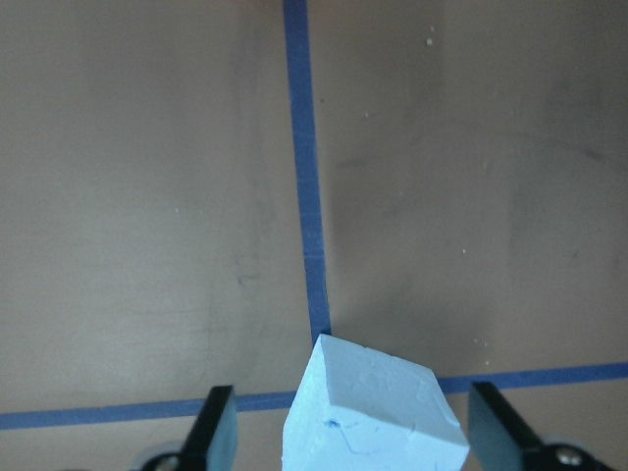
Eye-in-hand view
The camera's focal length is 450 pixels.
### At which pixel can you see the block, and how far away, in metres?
(372, 417), 0.173 meters

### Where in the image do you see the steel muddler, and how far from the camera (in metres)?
No steel muddler in view, so I can't say.

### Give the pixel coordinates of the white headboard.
I don't see a white headboard.

